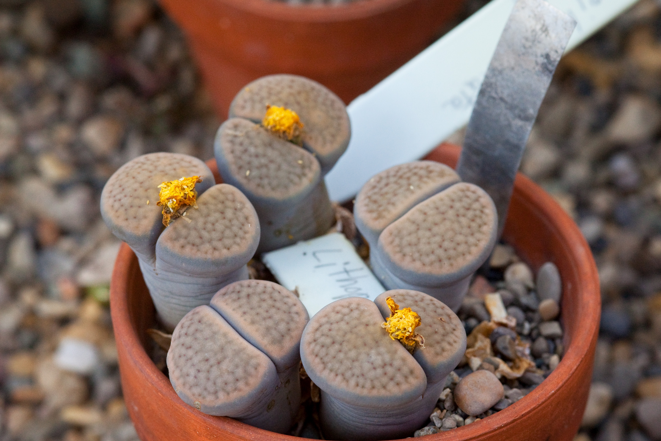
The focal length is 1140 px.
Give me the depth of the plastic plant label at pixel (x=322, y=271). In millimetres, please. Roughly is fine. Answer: around 236 millimetres
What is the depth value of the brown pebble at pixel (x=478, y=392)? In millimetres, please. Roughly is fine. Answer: around 219 millimetres
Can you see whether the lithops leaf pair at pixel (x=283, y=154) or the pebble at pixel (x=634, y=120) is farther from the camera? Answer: the pebble
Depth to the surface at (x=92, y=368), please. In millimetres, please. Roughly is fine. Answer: around 322 millimetres
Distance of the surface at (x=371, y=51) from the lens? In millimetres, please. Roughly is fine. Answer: around 324 millimetres
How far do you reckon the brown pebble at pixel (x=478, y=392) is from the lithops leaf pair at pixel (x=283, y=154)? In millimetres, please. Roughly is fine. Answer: around 60 millimetres
